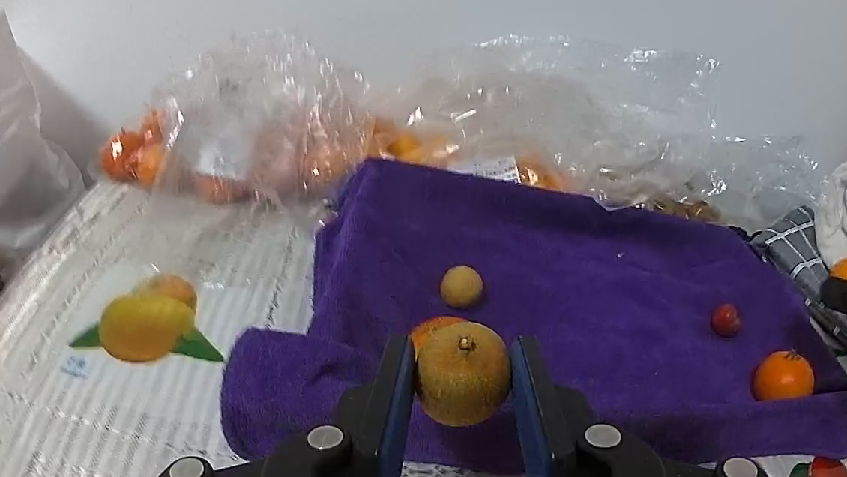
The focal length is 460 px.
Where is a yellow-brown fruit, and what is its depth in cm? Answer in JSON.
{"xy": [463, 371], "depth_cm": 10.9}
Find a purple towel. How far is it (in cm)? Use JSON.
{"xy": [581, 266], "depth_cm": 32.9}
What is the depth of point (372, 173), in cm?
30.8
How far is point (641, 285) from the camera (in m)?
0.321
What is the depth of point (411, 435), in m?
0.165
